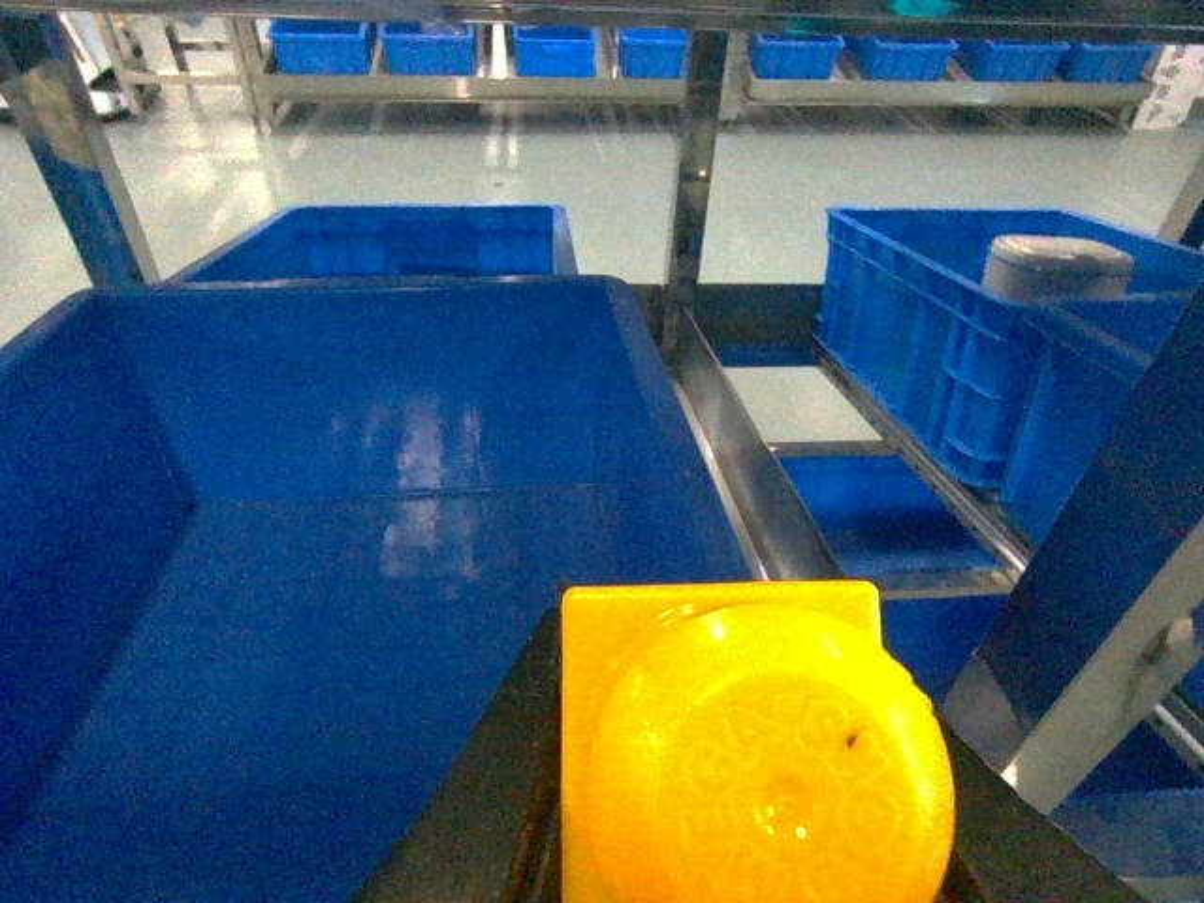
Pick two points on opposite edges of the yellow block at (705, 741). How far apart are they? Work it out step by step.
True span ≈ 3.3 cm
Endpoints: (563, 741), (945, 741)
Span in the image = 945 − 563 = 382 px
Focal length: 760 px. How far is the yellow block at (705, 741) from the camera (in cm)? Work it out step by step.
Distance = focal length × true span ÷ span in the image = 760 × 3.3 ÷ 382 = 6.6 cm
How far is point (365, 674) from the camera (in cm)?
44.9
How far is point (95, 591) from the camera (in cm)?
44.4
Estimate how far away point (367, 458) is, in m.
0.57
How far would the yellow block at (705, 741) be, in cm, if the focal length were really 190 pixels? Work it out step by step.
Distance = focal length × true span ÷ span in the image = 190 × 3.3 ÷ 382 = 1.6 cm
